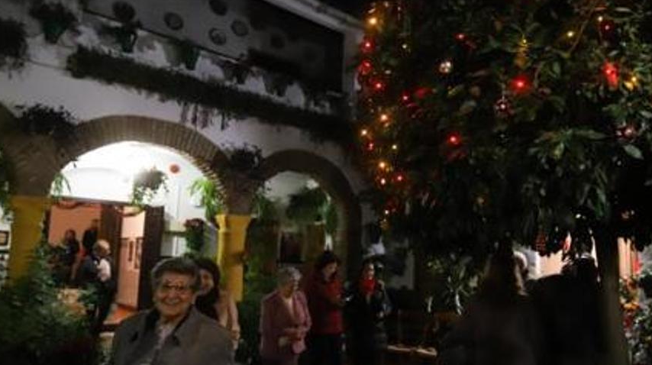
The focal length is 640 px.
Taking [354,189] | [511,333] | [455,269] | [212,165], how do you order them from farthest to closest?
1. [354,189]
2. [212,165]
3. [455,269]
4. [511,333]

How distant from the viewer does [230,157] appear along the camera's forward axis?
9473 mm

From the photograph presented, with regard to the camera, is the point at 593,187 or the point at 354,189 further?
the point at 354,189

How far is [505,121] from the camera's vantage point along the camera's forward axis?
3.11 m

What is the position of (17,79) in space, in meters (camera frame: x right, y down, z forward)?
(-3.44, -1.15, 7.33)

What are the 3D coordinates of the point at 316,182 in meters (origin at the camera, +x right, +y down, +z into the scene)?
(-0.16, -0.01, 11.45)

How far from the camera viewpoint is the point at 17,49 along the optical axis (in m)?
7.26

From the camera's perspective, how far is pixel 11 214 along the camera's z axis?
7851 mm

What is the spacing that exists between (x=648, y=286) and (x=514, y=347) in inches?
166

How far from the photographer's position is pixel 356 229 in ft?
36.9

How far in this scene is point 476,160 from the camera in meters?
3.18

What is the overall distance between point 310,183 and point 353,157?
1.53 metres

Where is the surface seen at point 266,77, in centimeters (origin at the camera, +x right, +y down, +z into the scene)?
(-92, -164, 1006)

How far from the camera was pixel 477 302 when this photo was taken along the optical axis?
384 centimetres

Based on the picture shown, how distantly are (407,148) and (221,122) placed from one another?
6104mm

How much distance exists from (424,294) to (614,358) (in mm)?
7939

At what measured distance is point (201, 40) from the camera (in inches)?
397

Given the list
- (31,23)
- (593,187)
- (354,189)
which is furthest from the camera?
(354,189)

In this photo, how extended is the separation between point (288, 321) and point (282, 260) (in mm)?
5821

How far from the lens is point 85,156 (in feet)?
31.9

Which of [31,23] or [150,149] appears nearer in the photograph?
[31,23]

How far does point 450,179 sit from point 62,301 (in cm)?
525

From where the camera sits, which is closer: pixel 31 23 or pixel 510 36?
pixel 510 36
